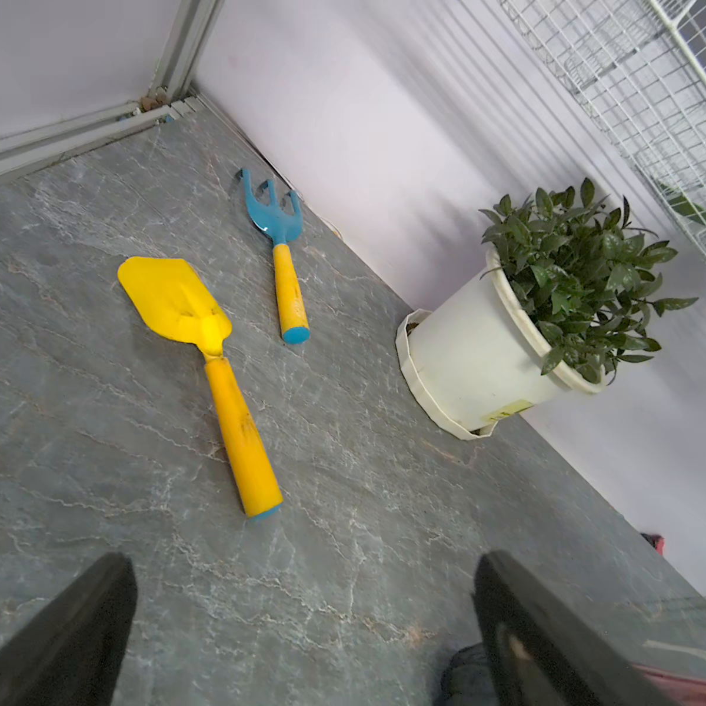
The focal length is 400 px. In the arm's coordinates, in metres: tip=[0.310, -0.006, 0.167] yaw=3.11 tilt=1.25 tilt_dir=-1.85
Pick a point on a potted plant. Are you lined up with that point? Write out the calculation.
Potted plant: pixel (535, 334)
Where the gripper would land if lowered straight down: (110, 638)
Gap right in the picture ≈ 0.252 m
Gap up in the picture ≈ 0.203 m
Picture right, in the arm's axes = (cos(yaw), sin(yaw)) = (cos(3.11), sin(3.11)) = (-1.000, 0.032)
Picture up, in the arm's axes = (-sin(yaw), cos(yaw)) = (-0.032, -1.000)
Move = gap right · picture right + gap up · picture up = 0.252 · (-1.000, 0.032) + 0.203 · (-0.032, -1.000) = (-0.258, -0.195) m
New position = tip + move = (0.310, -0.006) + (-0.258, -0.195) = (0.052, -0.201) m
Length of the move = √((-0.258)² + (-0.195)²) = 0.323 m
Lined up (within 0.02 m)? 0.323 ≥ 0.02, so no
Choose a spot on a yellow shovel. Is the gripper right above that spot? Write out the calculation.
Yellow shovel: pixel (177, 307)
Where the gripper would land if lowered straight down: (110, 638)
Gap right in the picture ≈ -0.015 m, ignoring height (the point only appears right of the landing spot because of the viewpoint)
Gap up in the picture ≈ 0.177 m
Picture right, in the arm's axes = (cos(yaw), sin(yaw)) = (cos(3.11), sin(3.11)) = (-1.000, 0.032)
Picture up, in the arm's axes = (-sin(yaw), cos(yaw)) = (-0.032, -1.000)
Move = gap right · picture right + gap up · picture up = -0.015 · (-1.000, 0.032) + 0.177 · (-0.032, -1.000) = (0.009, -0.177) m
New position = tip + move = (0.310, -0.006) + (0.009, -0.177) = (0.319, -0.183) m
Length of the move = √(0.009² + (-0.177)²) = 0.177 m
Lined up (within 0.02 m)? 0.177 ≥ 0.02, so no
